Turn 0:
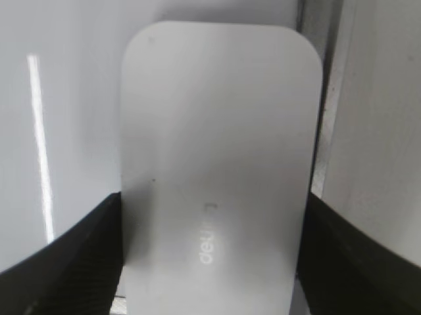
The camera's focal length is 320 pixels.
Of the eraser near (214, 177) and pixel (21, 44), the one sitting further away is pixel (21, 44).
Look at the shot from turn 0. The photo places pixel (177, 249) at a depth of 0.11 m.
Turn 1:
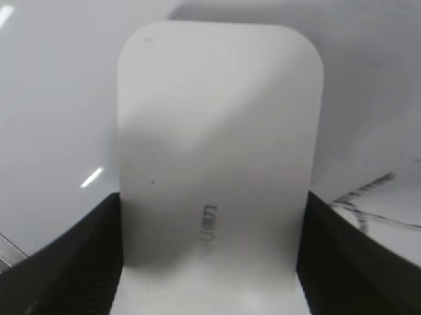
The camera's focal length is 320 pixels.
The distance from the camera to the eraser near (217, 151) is 0.10 m.
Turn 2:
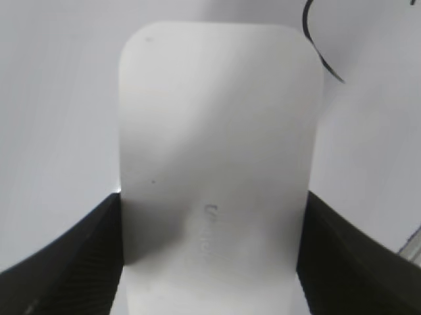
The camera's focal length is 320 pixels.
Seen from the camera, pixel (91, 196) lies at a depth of 0.24 m.
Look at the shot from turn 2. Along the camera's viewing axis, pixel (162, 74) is 0.09 m out.
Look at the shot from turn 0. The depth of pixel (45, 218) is 0.15 m.
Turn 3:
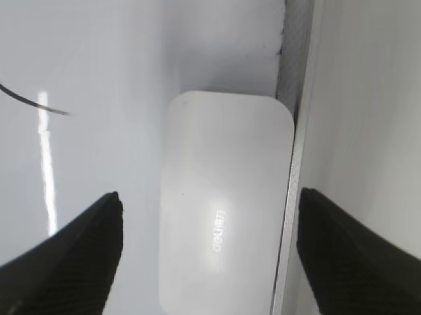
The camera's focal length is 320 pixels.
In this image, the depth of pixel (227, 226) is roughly 0.19 m.
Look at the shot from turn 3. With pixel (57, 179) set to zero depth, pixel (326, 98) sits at -0.03 m.
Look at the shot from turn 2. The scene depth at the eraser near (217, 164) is 0.10 m.
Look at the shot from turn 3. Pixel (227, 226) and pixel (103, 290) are 0.10 m apart.
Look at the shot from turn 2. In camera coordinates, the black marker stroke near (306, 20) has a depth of 0.21 m.
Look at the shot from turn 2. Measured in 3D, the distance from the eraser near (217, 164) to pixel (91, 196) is 0.17 m.
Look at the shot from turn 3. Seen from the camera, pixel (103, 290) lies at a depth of 0.10 m.
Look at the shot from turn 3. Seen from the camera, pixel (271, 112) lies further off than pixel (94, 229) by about 0.08 m.
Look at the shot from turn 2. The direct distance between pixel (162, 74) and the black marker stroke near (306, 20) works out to 0.15 m.
